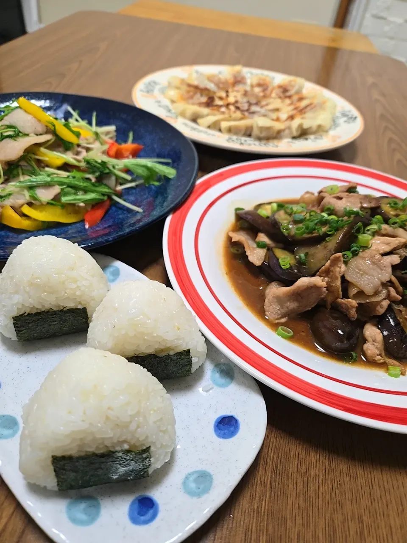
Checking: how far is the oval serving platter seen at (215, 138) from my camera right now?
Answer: 57.2 cm
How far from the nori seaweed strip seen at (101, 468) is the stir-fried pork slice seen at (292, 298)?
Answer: 18.5 cm
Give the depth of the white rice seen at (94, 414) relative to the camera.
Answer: 27.6 cm
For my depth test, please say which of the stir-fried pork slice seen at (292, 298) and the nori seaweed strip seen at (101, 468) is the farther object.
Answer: the stir-fried pork slice
